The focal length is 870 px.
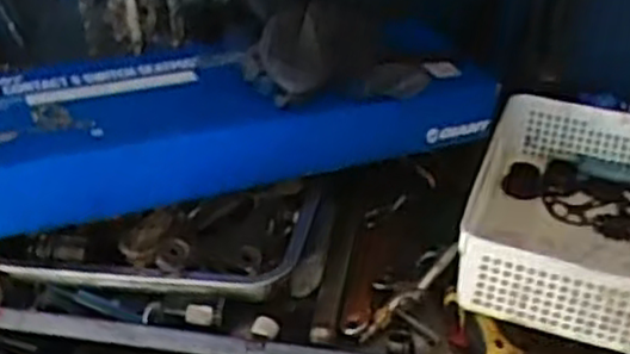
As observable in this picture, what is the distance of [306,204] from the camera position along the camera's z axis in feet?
2.78

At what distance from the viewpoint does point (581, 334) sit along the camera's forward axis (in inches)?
29.38

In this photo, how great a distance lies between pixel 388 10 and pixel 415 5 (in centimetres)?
9.5

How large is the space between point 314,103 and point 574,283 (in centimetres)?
27.9

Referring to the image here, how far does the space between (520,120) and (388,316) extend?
1.024 feet

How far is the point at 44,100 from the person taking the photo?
782mm

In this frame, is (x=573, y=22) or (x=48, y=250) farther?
(x=573, y=22)

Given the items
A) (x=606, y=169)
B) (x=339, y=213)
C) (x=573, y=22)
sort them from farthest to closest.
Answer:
1. (x=573, y=22)
2. (x=606, y=169)
3. (x=339, y=213)

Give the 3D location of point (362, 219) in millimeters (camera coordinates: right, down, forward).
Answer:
(50, 46, 924)

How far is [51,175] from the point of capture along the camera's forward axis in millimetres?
708

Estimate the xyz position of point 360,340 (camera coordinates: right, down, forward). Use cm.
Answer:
(4.2, 15.1, 80.2)

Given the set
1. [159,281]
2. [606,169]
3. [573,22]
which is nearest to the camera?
[159,281]

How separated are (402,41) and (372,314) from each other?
30.7cm

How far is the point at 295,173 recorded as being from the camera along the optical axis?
0.82m

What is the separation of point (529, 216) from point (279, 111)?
31.3 centimetres

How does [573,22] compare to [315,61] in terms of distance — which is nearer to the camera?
[315,61]

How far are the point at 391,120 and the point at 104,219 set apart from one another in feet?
0.93

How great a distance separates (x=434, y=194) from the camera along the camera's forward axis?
37.46 inches

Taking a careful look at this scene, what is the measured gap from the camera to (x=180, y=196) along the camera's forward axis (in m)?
0.77

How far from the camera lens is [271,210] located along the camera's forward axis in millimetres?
818

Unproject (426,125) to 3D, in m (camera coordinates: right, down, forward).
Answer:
(0.111, -0.051, 0.867)

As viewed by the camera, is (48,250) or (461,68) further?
(461,68)

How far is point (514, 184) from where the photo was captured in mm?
979
